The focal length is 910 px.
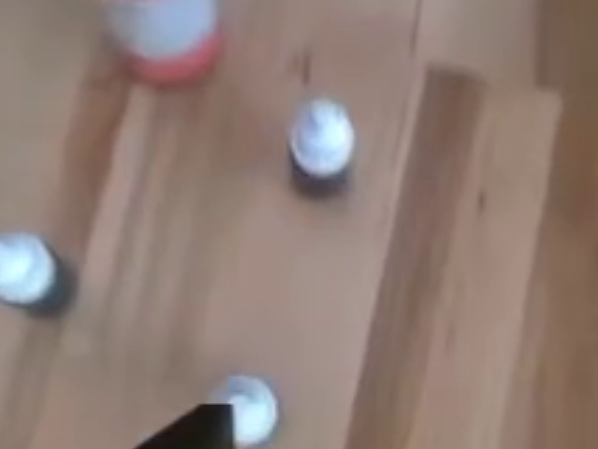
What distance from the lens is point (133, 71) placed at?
0.281 m

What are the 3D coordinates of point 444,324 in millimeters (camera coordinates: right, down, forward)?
(44, 30, 268)

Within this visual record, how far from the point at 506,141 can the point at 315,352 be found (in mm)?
89

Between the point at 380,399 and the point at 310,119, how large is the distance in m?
0.085

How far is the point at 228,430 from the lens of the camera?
9.9 centimetres

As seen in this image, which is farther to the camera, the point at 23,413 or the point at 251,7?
the point at 251,7

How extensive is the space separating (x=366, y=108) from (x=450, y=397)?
0.093m

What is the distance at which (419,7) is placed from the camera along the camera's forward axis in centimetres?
29.4

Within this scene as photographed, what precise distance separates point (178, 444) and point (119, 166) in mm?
196

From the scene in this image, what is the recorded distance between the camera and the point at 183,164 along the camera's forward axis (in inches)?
11.03

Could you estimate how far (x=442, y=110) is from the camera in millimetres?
285

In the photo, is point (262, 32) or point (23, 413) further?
point (262, 32)

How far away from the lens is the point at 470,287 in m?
0.271

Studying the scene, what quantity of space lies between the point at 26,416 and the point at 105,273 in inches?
1.84

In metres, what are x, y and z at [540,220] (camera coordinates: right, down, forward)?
(0.075, -0.001, 0.277)

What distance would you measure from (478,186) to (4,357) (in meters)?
0.150

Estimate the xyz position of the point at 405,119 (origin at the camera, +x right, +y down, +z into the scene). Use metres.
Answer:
(0.034, -0.032, 0.284)

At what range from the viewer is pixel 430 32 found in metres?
0.292

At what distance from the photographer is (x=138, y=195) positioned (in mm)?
278

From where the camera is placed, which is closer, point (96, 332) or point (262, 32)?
point (96, 332)

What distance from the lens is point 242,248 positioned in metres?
0.274
